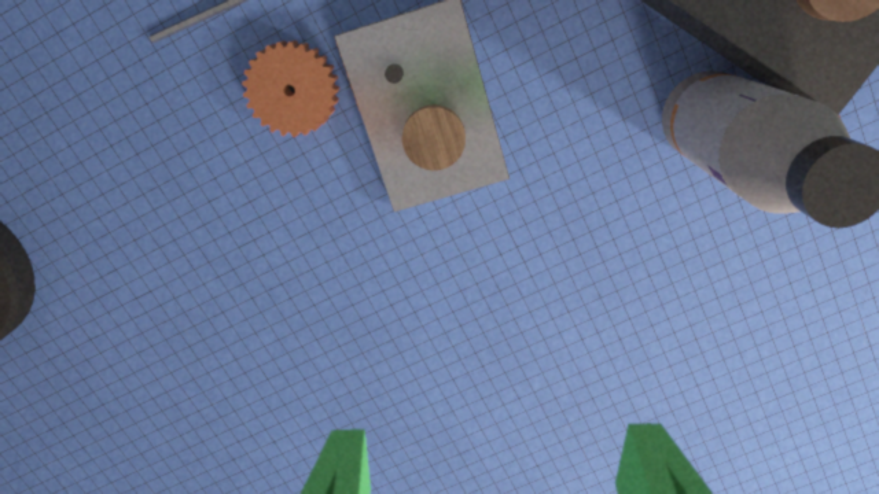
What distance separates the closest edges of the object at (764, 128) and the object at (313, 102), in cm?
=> 16.9
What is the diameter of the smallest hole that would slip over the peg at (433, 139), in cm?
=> 3.2
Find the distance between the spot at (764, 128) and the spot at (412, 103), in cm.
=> 16.5
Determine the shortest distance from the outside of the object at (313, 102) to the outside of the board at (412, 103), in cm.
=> 0.7
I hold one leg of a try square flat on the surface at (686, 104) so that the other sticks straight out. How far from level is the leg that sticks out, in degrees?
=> 0
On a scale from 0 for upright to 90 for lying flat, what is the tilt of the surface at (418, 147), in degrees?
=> 90
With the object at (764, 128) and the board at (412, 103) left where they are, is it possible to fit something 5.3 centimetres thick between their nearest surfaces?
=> Yep
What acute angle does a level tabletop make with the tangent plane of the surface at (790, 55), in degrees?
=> 0
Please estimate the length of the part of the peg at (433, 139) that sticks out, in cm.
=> 0.9
